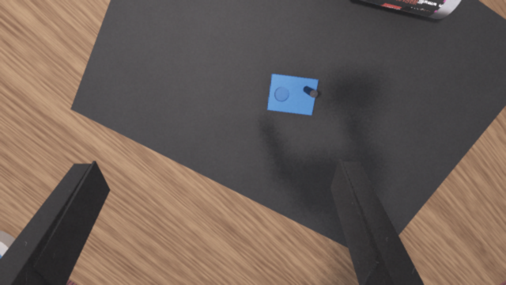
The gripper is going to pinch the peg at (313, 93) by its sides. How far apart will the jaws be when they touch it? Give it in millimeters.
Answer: 9mm
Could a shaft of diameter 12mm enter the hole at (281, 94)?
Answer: yes
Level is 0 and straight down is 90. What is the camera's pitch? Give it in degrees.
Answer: 73 deg
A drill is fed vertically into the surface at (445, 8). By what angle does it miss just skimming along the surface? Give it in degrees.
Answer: 40 deg
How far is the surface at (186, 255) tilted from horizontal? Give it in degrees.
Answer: 0 deg
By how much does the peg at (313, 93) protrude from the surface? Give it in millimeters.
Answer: 49mm
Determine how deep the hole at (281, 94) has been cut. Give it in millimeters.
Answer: 7mm
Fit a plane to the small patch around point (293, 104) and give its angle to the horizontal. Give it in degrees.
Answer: 0 deg
